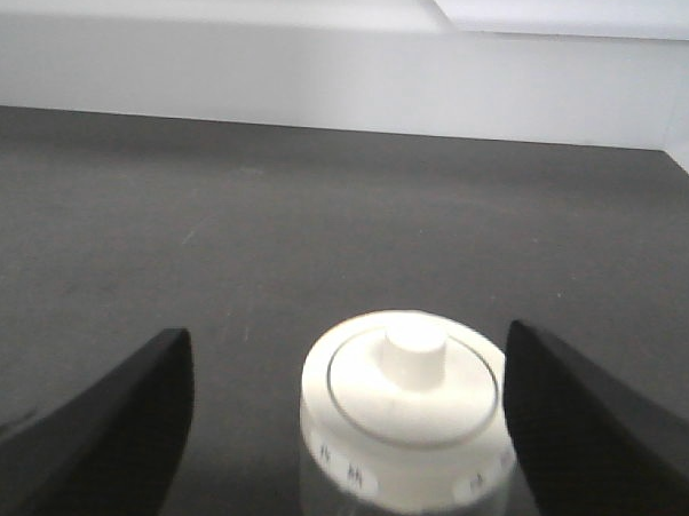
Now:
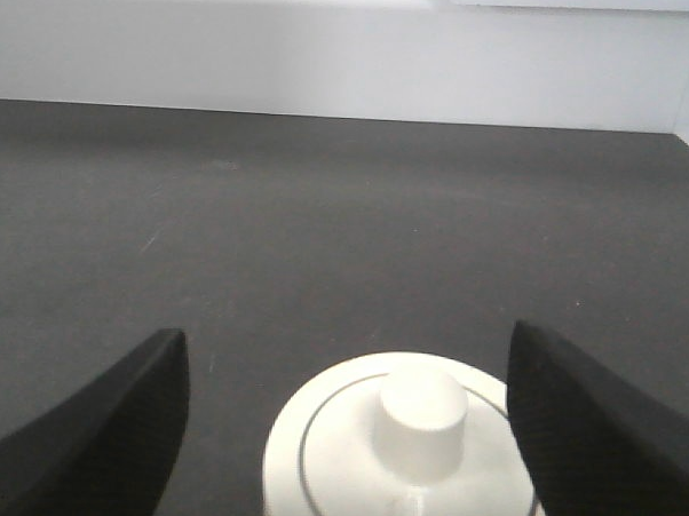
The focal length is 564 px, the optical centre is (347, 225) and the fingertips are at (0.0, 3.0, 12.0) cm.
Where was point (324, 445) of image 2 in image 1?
[344, 368]
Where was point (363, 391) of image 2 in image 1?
[373, 336]
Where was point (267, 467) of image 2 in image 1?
[304, 382]
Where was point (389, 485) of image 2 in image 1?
[391, 392]
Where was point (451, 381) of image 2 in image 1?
[439, 326]
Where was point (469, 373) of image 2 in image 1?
[455, 327]
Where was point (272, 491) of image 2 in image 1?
[308, 395]
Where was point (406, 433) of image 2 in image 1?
[403, 355]
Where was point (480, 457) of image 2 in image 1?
[457, 379]
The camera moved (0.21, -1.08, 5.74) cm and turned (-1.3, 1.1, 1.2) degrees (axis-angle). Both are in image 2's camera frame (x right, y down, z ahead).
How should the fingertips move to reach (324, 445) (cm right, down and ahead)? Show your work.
In image 1: (344, 368)
Lens distortion: small
Corrected for the turn = (344, 368) rotated by (1.3, -1.1, -1.2) degrees = (336, 355)
Disparity in y = 355 - 445 = -90 px
Pixels from centre = 355 - 225 = 130 px
Depth = (focal length * move down - pixels from centre * move ahead) / disparity = (564 * (-1.08) - 130 * 5.74) / (-90) = (-609.12 - 746.2) / (-90) = -1355.32 / (-90) = 15.1 cm
Right of the camera = (x - centre x) * depth / focal length = (324 - 347) * 15.1 / 564 = -0.6 cm
Down from the camera = (y - centre y) * depth / focal length = (445 - 225) * 15.1 / 564 = 5.9 cm
From the fingertips = (right, down, depth) - fingertips = (-0.6, 5.9, 15.1) - (0.0, 3.0, 12.0) = (-0.6, 2.9, 3.1) cm
Between the fingers? no
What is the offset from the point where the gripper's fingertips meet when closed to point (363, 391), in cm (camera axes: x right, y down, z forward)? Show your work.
In image 1: (373, 336)
Lens distortion: small
Corrected for the turn = (373, 336) rotated by (1.3, -1.1, -1.2) degrees = (364, 322)
Disparity in y = 322 - 391 = -69 px
Pixels from centre = 322 - 225 = 97 px
Depth = (focal length * move down - pixels from centre * move ahead) / disparity = (564 * (-1.08) - 97 * 5.74) / (-69) = (-609.12 - 556.78) / (-69) = -1165.9 / (-69) = 16.9 cm
Right of the camera = (x - centre x) * depth / focal length = (363 - 347) * 16.9 / 564 = 0.5 cm
Down from the camera = (y - centre y) * depth / focal length = (391 - 225) * 16.9 / 564 = 5.0 cm
From the fingertips = (right, down, depth) - fingertips = (0.5, 5.0, 16.9) - (0.0, 3.0, 12.0) = (0.5, 2.0, 4.9) cm
Between the fingers? no
